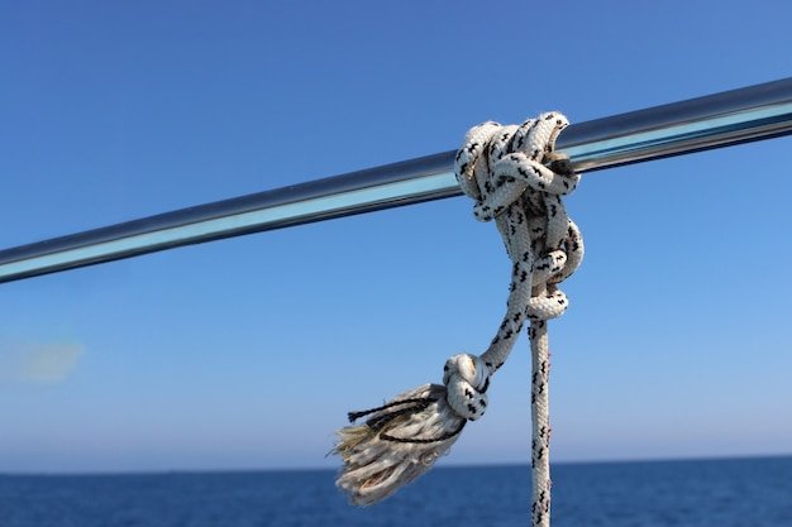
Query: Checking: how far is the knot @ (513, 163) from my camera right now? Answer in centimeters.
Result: I'd say 73.7 cm.
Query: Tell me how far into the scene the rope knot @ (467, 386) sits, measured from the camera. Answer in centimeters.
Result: I'd say 70.8 cm.
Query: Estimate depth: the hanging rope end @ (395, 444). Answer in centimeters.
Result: Roughly 70.3 cm.
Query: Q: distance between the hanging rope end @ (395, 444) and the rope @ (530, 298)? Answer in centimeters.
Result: Around 11.4 cm, point to point.
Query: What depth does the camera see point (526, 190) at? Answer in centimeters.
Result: It's about 74.8 cm away.
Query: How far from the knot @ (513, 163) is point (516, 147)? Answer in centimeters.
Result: Close to 1.6 cm.
